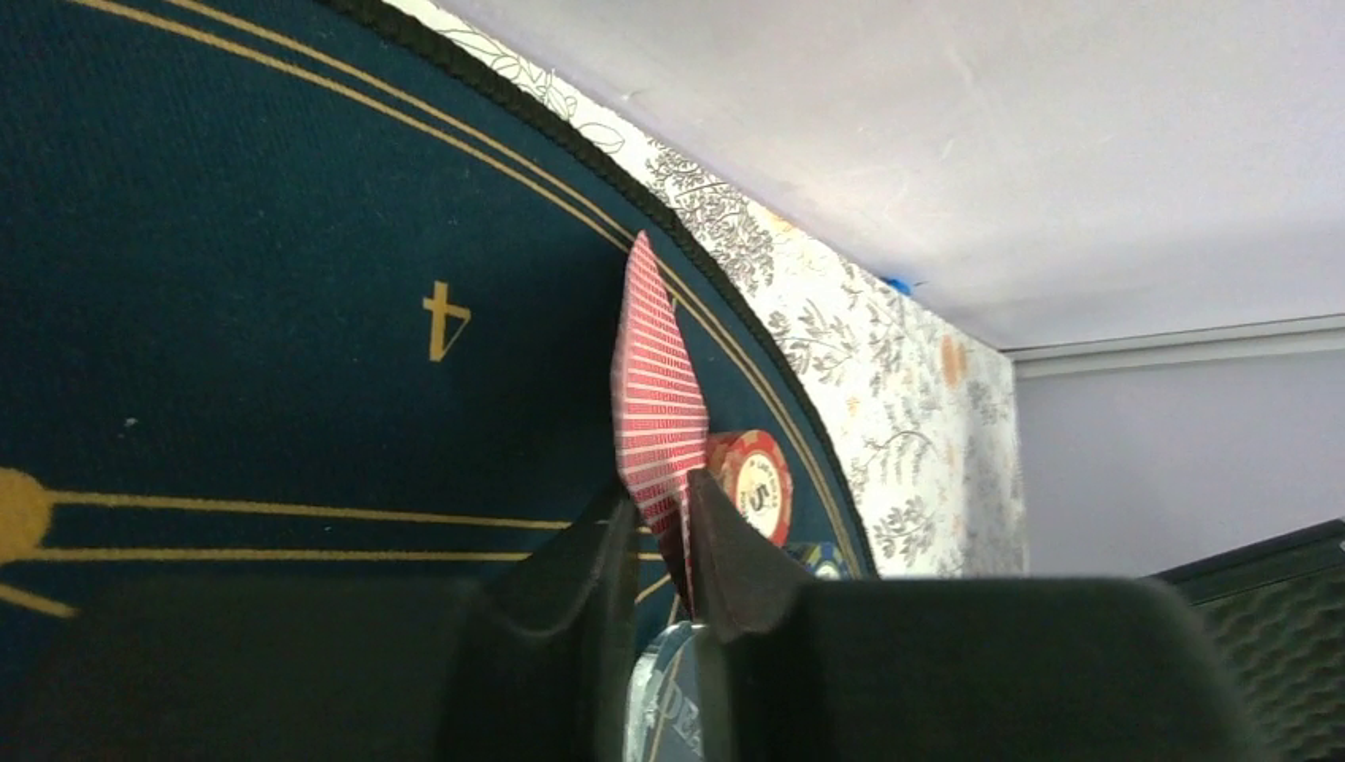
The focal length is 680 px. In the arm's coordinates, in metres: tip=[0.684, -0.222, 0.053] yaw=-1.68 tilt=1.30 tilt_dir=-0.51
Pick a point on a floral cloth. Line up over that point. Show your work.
Floral cloth: pixel (908, 384)
Going straight down, the gripper lands at: (660, 474)
Error right in the image ≈ 0.272 m
Error up in the image ≈ 0.075 m
Image right, in the arm's axes = (cos(yaw), sin(yaw)) = (cos(-1.68), sin(-1.68)) = (-0.109, -0.994)
Image up, in the arm's axes = (-sin(yaw), cos(yaw)) = (0.994, -0.109)
Move = error right · image right + error up · image up = 0.272 · (-0.109, -0.994) + 0.075 · (0.994, -0.109) = (0.045, -0.279) m
New position = tip + move = (0.684, -0.222) + (0.045, -0.279) = (0.729, -0.501) m
Distance to move = √(0.045² + (-0.279)²) = 0.283 m
Lined up to begin with (within 0.02 m)? 0.283 ≥ 0.02, so no
